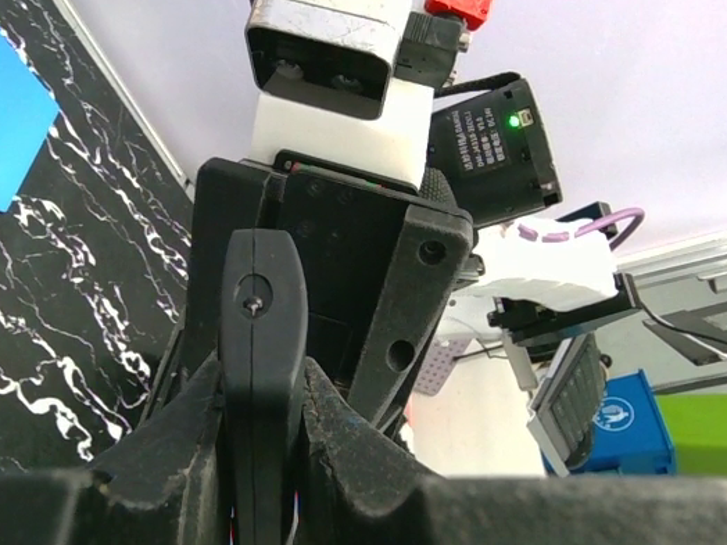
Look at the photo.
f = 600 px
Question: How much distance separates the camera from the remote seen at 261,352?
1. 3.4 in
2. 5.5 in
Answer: 1.

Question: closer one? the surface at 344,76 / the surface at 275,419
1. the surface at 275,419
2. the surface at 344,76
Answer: 1.

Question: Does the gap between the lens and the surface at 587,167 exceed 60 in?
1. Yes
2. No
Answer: 2.

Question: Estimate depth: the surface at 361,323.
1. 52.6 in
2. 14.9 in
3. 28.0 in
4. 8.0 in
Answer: 4.

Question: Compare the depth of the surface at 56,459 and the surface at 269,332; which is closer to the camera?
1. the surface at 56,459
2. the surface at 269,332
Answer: 2.

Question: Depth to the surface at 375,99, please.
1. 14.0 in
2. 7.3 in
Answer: 2.

